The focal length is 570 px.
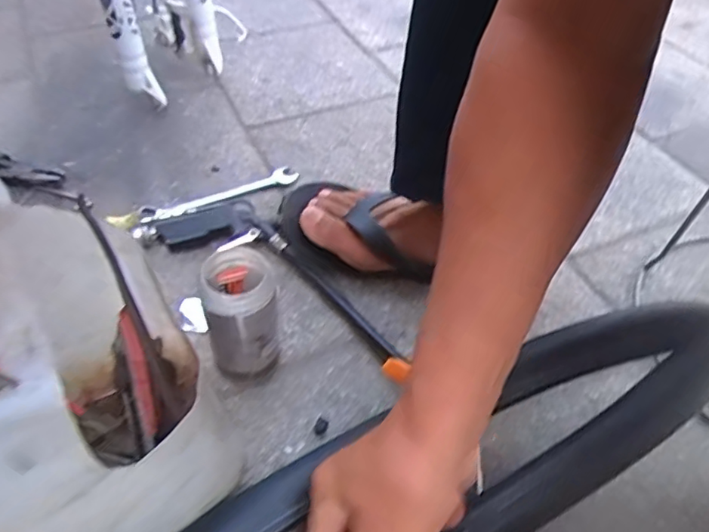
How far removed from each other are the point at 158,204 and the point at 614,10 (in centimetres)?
52.8

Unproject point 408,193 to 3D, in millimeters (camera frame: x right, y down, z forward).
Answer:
(50, -67, 527)

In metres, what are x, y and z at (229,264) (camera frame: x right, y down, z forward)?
(-0.100, -0.001, 0.453)

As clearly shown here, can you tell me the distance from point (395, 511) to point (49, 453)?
0.180 m

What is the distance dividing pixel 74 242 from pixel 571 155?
1.108ft

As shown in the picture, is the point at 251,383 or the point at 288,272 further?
the point at 288,272

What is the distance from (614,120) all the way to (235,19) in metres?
0.952

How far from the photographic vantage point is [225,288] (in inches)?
17.80

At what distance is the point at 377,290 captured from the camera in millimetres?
579

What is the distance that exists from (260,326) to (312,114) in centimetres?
45.9

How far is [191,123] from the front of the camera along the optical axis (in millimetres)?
796

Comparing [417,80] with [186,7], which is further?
[186,7]

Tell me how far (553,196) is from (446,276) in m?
0.071

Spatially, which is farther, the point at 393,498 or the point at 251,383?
the point at 251,383

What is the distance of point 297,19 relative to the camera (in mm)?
1065

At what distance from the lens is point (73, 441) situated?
227mm

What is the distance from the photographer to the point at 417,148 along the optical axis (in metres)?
0.515

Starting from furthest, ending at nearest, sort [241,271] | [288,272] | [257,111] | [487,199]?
[257,111] → [288,272] → [241,271] → [487,199]

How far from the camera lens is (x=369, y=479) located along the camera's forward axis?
1.062 ft

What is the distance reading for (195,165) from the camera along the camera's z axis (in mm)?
719

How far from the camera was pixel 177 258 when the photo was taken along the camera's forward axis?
607 millimetres

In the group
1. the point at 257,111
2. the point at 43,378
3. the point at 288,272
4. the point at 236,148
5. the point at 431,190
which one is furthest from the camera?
the point at 257,111

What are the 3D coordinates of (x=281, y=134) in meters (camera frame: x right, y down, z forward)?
(-0.101, -0.180, 0.775)
